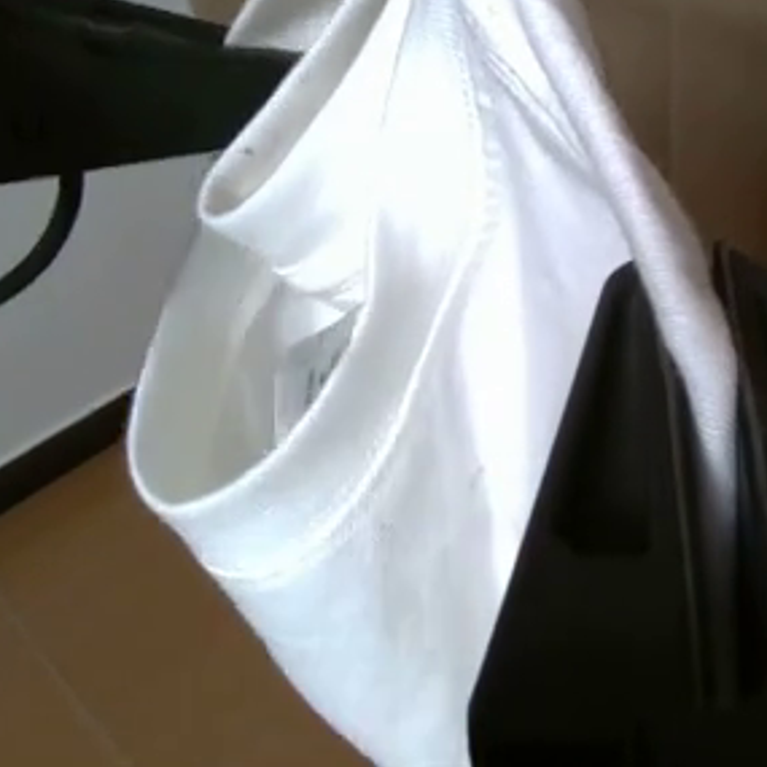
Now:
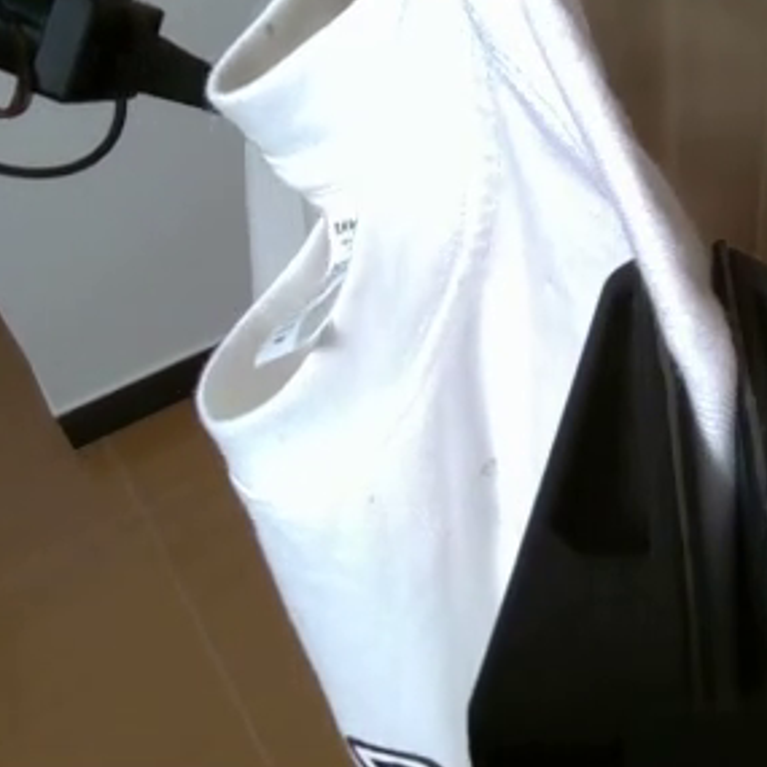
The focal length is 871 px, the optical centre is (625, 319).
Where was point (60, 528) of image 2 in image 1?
out of view
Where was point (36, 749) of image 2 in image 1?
out of view
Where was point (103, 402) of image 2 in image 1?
out of view
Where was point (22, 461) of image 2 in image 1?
out of view
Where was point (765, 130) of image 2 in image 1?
[674, 139]
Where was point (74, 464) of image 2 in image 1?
out of view
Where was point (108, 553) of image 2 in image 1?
out of view
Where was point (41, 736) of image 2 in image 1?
out of view
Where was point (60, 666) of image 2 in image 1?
out of view
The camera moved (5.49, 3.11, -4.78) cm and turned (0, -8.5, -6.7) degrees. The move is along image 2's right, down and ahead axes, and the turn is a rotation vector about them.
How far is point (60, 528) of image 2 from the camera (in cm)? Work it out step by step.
Same point in image 1: out of view, so can't triangulate
Estimated depth ≈ 155.5 cm
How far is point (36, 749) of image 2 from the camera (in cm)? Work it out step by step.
Same point in image 1: out of view, so can't triangulate
Estimated depth ≈ 125.2 cm
